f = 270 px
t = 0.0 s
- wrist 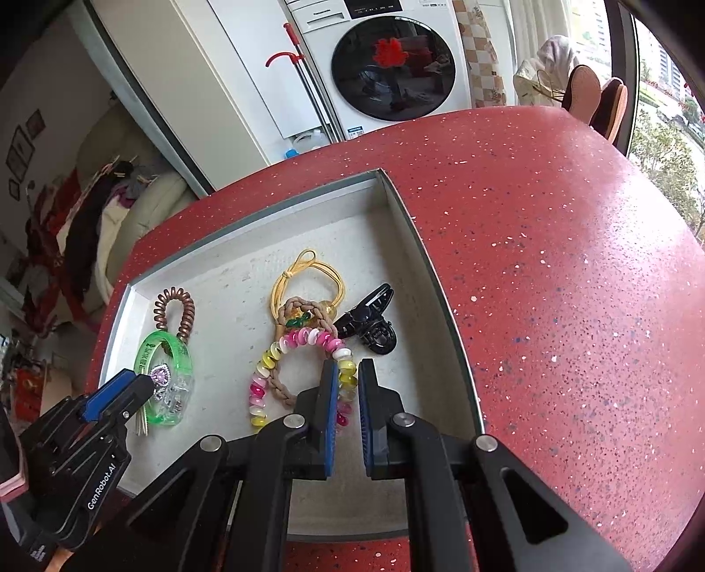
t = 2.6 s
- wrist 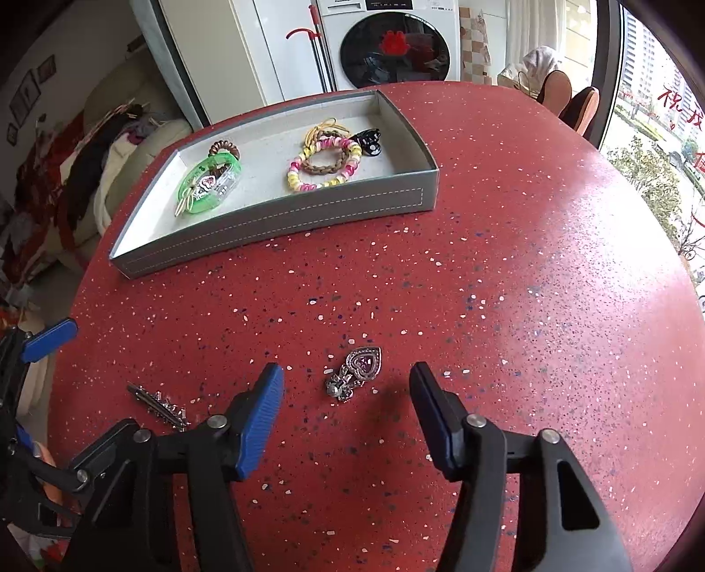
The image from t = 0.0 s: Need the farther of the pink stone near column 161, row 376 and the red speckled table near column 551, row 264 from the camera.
pink stone
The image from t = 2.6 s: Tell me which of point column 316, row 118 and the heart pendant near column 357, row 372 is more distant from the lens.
point column 316, row 118
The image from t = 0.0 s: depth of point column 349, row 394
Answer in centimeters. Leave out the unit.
12.6
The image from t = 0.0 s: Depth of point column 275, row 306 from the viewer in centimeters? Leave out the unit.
17.5
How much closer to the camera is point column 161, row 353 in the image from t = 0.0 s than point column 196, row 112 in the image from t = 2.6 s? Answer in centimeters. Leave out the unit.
60.7
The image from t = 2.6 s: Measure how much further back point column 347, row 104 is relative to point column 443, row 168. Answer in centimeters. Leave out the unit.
6.3
